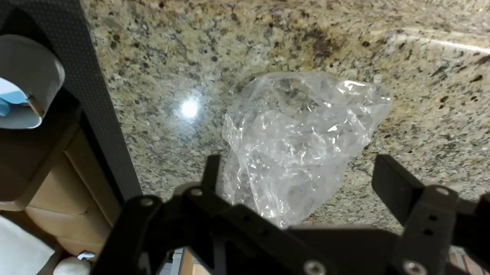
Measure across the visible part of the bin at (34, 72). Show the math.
Actual size ~ 44.6 cm
Edges: (32, 39), (32, 128)
Size in the image = 128 - 39 = 89 px
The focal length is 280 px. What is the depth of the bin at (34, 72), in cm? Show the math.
Depth = focal length * actual size / size in the image = 280 * 44.6 / 89 = 140.3 cm
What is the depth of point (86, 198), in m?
1.974
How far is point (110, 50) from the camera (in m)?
0.306
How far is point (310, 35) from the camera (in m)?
0.276
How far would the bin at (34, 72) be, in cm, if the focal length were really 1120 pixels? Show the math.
Depth = focal length * actual size / size in the image = 1120 * 44.6 / 89 = 561.3 cm
